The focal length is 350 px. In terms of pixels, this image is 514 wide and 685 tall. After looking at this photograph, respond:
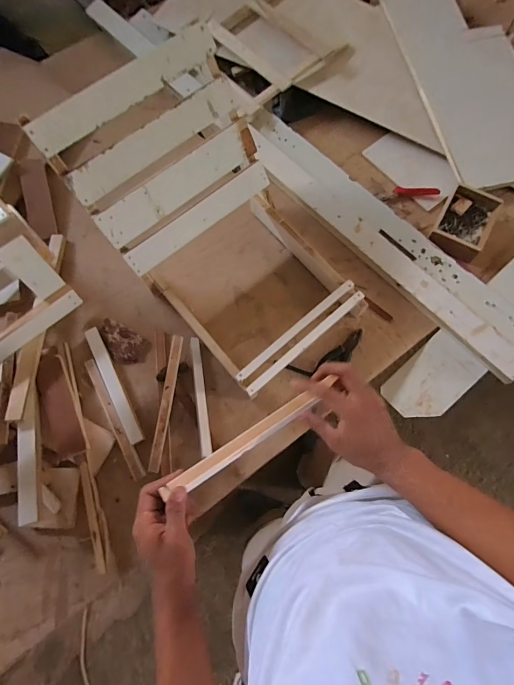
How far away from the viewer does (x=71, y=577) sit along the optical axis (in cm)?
62.2

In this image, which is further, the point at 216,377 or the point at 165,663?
the point at 216,377

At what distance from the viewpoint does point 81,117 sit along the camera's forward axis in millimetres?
535

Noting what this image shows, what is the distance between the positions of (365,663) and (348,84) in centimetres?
107.4

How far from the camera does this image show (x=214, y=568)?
1269 mm

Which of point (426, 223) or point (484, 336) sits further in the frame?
point (426, 223)

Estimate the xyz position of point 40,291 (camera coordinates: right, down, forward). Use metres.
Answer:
(-0.400, -0.094, 0.654)

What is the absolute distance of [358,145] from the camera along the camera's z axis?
2.897 ft

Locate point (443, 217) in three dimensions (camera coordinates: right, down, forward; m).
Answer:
(0.412, -0.275, 0.782)

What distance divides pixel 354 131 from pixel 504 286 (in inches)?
20.31

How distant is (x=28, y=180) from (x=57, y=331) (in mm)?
371

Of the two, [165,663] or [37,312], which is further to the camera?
[37,312]

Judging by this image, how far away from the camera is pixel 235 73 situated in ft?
3.013

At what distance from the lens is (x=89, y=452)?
0.647 meters

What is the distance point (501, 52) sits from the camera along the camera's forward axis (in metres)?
0.877

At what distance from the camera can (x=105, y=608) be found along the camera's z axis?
123.4 centimetres

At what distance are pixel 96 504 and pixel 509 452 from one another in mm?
1435

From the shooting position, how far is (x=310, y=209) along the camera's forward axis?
0.794 meters

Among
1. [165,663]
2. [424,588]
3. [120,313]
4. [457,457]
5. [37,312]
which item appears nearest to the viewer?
[424,588]

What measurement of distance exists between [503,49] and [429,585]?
119.1cm

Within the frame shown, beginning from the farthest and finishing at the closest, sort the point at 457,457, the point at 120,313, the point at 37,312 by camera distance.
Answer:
the point at 457,457 > the point at 120,313 > the point at 37,312

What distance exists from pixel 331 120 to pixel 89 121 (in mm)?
605

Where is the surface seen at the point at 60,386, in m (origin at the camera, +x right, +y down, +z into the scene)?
(-0.377, 0.085, 0.678)
